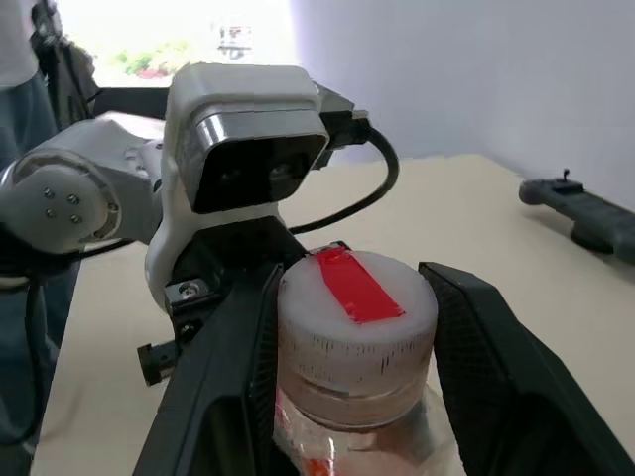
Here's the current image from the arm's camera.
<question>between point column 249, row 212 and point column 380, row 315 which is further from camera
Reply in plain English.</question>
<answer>Point column 249, row 212 is farther.</answer>
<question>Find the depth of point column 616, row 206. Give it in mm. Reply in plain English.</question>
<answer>About 540 mm.</answer>
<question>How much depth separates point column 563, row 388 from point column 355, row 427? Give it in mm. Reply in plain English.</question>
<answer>Point column 355, row 427 is 24 mm farther back.</answer>
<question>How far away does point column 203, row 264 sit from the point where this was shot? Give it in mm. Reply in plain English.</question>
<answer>The depth is 144 mm.</answer>
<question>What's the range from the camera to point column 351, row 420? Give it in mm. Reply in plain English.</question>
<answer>I'd say 85 mm.</answer>
